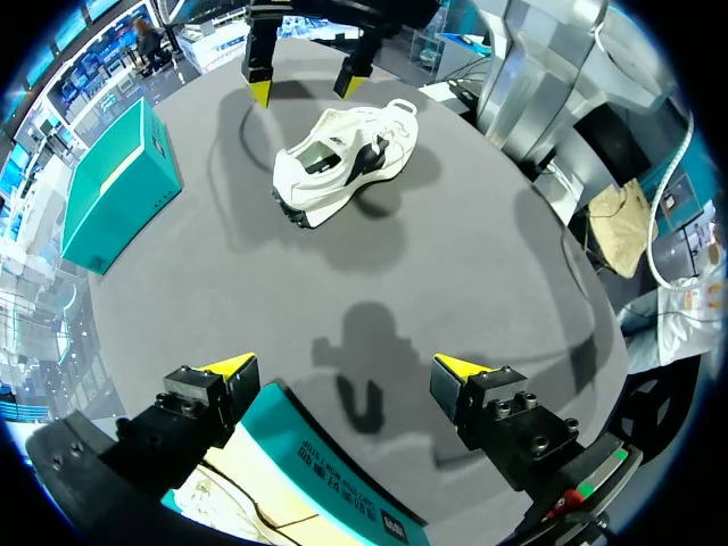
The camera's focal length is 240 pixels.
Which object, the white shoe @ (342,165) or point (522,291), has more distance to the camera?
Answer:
point (522,291)
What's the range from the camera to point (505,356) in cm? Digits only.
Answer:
30.5
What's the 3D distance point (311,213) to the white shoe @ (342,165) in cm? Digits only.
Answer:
8.4
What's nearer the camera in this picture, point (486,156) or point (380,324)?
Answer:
point (380,324)
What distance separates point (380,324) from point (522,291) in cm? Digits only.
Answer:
25.0
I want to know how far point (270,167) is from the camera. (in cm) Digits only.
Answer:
38.7
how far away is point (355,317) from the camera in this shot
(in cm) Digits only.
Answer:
32.1
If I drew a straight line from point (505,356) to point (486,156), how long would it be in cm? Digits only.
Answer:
39.1
